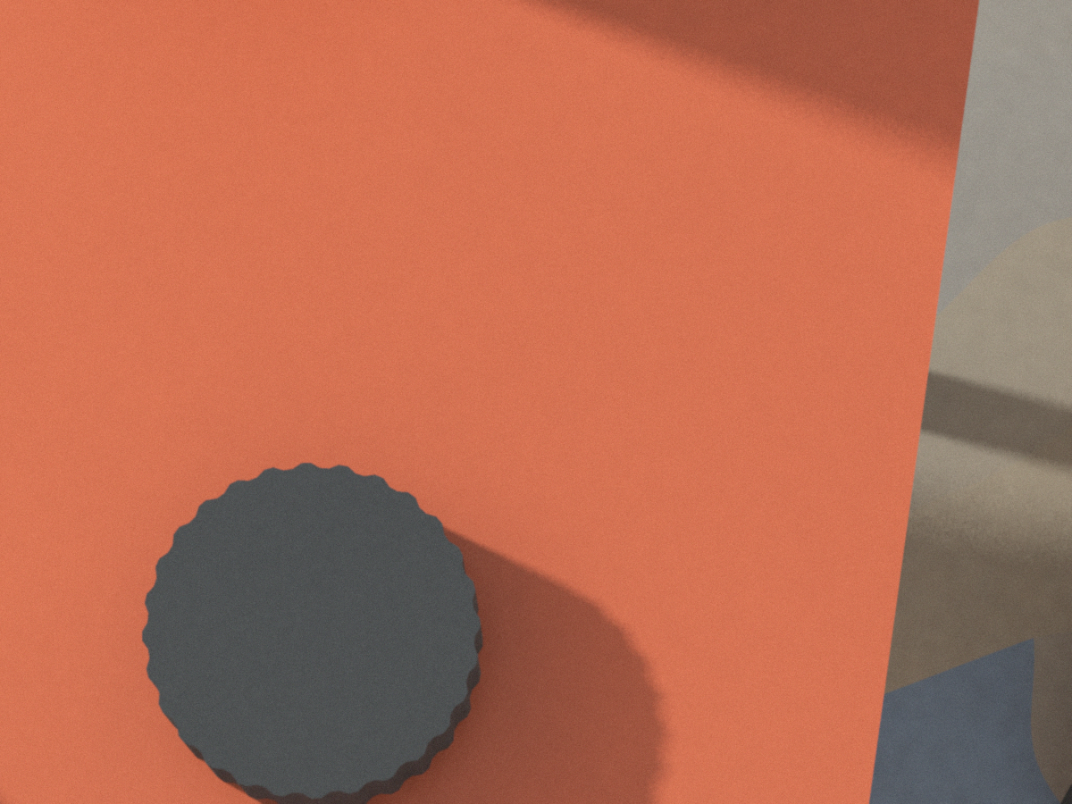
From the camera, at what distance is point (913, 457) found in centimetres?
52.5

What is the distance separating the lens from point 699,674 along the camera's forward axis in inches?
20.49

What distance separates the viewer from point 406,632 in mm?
505

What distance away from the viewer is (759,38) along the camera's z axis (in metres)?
0.534

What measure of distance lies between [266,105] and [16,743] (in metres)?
0.081

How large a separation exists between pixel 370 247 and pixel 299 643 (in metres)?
0.052

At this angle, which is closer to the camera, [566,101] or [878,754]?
[566,101]

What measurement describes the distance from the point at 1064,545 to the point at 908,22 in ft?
2.162

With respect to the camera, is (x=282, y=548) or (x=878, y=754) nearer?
(x=282, y=548)

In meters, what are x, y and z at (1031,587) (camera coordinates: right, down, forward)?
(0.130, 0.049, 1.179)

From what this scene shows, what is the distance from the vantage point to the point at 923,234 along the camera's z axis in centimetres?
53.0

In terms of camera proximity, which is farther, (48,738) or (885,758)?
(885,758)

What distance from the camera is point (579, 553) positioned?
1.717ft

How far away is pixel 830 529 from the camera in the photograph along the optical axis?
52.3 centimetres

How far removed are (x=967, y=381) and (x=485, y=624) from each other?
0.679 m

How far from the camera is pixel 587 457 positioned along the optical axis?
1.723ft

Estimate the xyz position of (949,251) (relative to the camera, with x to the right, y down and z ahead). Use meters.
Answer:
(0.110, -0.040, 1.196)

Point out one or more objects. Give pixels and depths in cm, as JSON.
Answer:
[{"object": "cap", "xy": [314, 636], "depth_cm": 50.5}]
